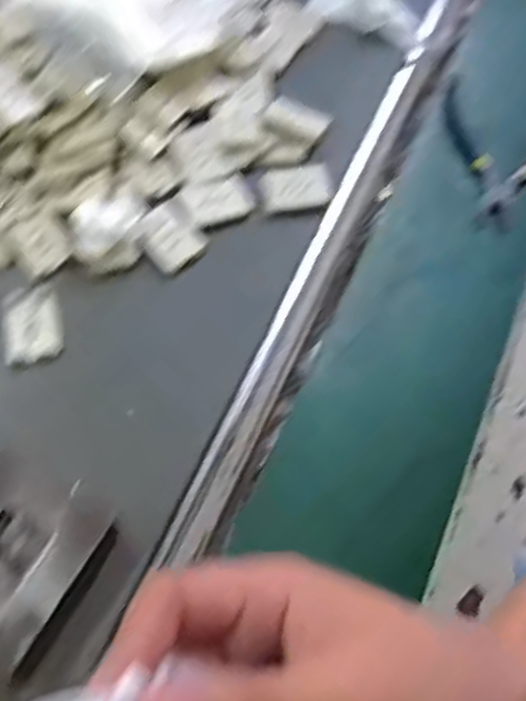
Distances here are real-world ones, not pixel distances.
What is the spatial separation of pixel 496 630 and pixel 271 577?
3.09 inches

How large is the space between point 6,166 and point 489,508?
1.087ft

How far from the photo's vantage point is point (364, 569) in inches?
19.29

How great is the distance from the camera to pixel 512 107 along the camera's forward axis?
58.2 centimetres

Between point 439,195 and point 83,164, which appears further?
point 439,195

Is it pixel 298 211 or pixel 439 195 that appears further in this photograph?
pixel 439 195

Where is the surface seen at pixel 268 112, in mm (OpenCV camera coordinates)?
(3, -149, 495)

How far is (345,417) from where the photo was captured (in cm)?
48.1

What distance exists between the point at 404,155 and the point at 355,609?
37.8 cm

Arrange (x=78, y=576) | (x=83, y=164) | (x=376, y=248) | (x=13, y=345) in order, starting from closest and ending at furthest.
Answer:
1. (x=78, y=576)
2. (x=13, y=345)
3. (x=83, y=164)
4. (x=376, y=248)

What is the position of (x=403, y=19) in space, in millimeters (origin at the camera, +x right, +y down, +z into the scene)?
(95, -225, 542)

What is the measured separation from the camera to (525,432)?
45.9 centimetres

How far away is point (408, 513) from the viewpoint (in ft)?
1.58

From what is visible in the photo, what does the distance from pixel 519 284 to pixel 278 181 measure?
0.16 meters

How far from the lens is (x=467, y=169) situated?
21.13 inches

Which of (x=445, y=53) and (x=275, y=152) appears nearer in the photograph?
(x=275, y=152)

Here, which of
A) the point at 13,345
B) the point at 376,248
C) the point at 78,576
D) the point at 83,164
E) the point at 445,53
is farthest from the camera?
the point at 445,53

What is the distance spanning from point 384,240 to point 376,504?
0.551 feet

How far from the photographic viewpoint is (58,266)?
438 millimetres

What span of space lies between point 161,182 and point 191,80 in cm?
7.2

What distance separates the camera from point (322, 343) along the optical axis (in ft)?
1.61

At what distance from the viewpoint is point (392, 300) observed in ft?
1.66

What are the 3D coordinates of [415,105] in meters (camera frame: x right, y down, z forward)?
(0.107, -0.173, 0.565)
